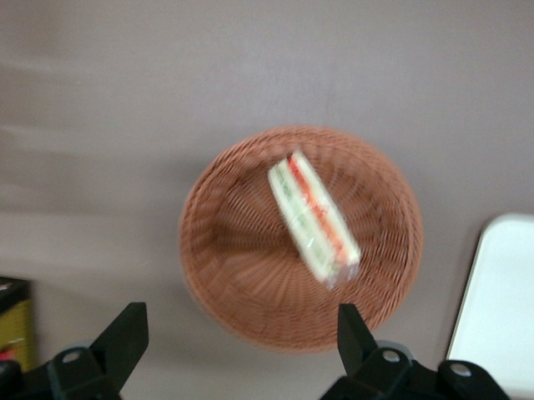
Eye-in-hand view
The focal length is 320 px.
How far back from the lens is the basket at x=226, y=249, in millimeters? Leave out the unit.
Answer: 442
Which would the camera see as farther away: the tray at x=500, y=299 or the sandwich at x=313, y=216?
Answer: tray
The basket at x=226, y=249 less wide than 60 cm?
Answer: yep
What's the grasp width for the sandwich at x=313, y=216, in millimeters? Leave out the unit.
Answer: 58
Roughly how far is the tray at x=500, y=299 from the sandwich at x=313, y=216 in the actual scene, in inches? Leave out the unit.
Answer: 12.8
